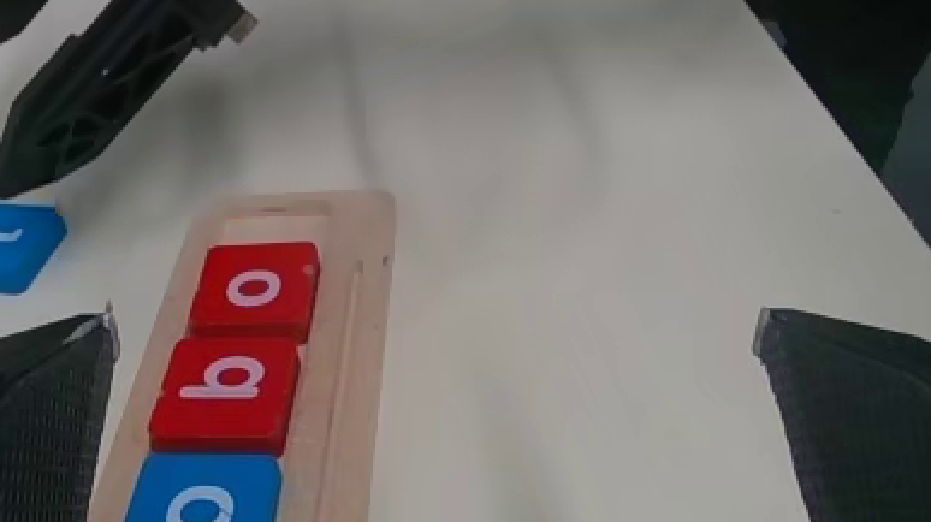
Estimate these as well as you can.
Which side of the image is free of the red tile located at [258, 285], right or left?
right
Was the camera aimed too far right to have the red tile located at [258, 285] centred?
yes
